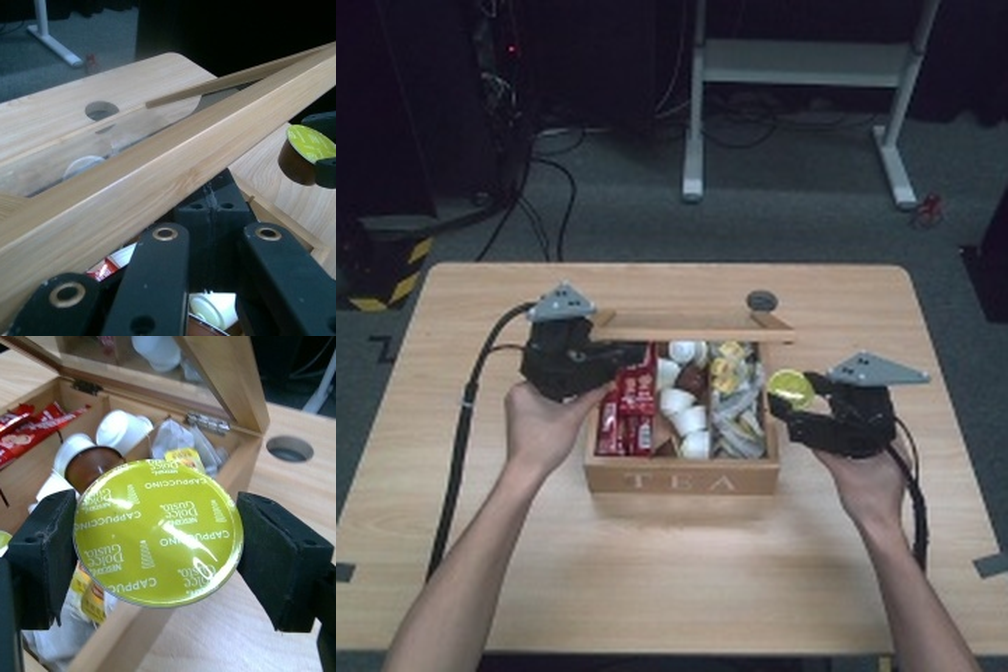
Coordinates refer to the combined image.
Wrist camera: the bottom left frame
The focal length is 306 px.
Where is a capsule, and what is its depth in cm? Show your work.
Location: (157, 532)
Edge pixels: (101, 477), (214, 590)
Span in the image = √((214 − 101)² + (590 − 477)²) = 160 px
Actual span ≈ 4.7 cm
Depth = focal length × actual span / span in the image = 306 × 4.7 / 160 = 9.0 cm
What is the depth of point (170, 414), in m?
0.27
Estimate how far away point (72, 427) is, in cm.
27.2
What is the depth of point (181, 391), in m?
0.24
